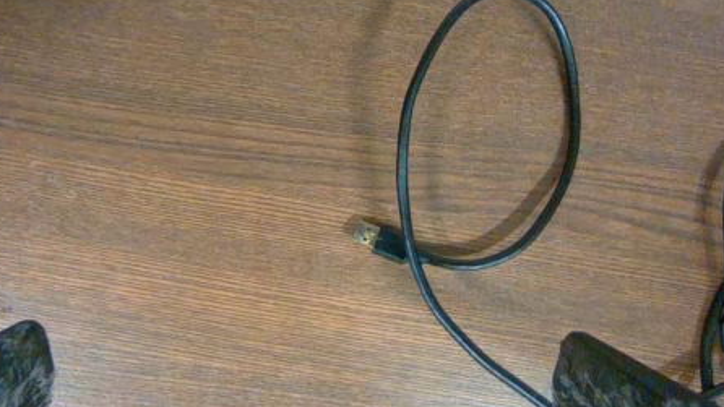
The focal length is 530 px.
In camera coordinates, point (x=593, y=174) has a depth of 31.5 cm.
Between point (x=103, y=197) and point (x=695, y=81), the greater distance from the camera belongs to point (x=695, y=81).
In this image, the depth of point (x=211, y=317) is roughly 28.3 cm.
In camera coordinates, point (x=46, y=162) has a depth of 27.5 cm.
